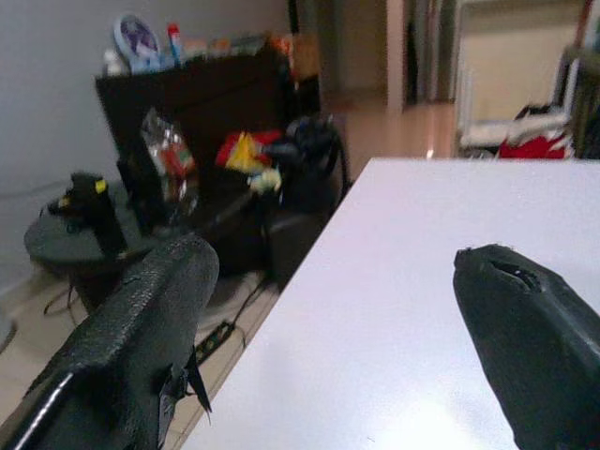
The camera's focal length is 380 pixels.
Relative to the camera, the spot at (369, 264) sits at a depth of 0.388 metres.
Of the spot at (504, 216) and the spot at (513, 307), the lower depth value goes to the spot at (513, 307).
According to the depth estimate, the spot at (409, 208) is 0.488 metres from the camera.
